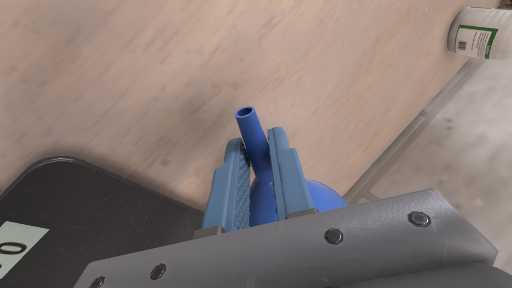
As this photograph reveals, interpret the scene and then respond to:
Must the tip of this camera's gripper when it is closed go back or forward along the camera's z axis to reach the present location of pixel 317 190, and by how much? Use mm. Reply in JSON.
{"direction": "forward", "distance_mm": 25}

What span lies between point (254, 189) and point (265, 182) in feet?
0.04

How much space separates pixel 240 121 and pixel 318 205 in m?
0.09

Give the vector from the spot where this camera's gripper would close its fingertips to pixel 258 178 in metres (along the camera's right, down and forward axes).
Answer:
(0.000, 0.023, 0.000)

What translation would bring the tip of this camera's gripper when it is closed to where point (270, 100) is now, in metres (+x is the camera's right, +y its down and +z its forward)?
(0.014, -0.047, 0.087)

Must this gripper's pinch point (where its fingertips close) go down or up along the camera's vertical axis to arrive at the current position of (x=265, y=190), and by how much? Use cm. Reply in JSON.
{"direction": "down", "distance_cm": 3.1}

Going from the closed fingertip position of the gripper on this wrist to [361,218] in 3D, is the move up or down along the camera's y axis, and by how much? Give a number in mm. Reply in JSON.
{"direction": "down", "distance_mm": 19}

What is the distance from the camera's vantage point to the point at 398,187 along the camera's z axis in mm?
461

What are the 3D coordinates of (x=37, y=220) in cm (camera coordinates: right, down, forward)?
(-14.8, 5.2, 15.4)

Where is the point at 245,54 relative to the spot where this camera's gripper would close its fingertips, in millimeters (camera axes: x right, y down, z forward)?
(-11, -79, 45)

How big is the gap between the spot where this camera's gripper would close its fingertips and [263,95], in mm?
94

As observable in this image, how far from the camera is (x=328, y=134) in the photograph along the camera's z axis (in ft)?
1.11

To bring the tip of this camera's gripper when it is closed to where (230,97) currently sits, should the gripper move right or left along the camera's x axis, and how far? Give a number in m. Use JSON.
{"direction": "left", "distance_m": 0.025}

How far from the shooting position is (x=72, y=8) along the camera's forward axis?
0.415 ft

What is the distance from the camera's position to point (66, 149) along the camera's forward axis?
0.520 feet

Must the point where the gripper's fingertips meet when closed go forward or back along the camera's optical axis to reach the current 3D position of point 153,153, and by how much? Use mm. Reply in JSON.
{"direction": "forward", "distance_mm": 42}

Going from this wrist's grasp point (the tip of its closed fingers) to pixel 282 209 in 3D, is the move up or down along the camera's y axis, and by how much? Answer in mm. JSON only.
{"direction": "down", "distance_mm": 25}

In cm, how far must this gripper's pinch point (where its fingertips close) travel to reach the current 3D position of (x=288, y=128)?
13.4

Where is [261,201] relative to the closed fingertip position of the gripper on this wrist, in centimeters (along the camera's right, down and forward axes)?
(0.2, 3.9, 0.2)
